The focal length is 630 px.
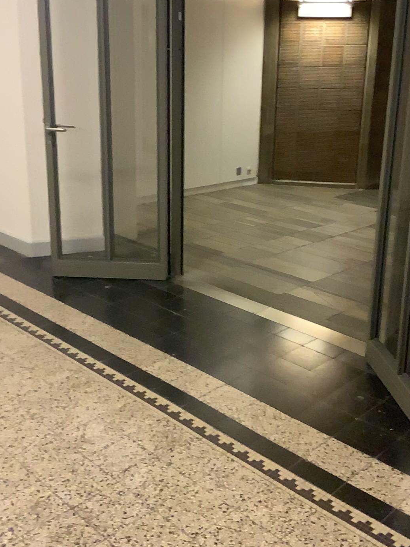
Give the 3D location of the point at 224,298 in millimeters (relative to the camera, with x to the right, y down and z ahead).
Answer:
(124, 158, 4093)

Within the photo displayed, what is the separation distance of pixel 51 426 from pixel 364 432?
4.29 feet

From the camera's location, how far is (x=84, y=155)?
4.86 meters

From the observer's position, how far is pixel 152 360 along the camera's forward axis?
129 inches

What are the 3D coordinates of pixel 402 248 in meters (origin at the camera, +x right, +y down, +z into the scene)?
(0.95, -0.12, 3.04)

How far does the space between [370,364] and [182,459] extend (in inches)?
44.8

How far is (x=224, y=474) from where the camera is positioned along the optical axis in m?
2.44

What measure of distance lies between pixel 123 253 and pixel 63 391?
1.91 metres

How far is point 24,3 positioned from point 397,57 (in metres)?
2.81

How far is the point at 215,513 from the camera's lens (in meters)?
2.24

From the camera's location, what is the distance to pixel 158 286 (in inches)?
168

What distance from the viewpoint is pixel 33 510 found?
7.35 feet

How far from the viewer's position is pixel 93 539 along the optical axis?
2.11 m

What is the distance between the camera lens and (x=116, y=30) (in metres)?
4.78

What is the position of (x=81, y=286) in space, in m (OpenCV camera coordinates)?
(-0.82, 0.08, 4.26)

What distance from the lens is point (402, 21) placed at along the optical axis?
9.15 feet

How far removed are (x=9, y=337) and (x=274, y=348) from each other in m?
1.45
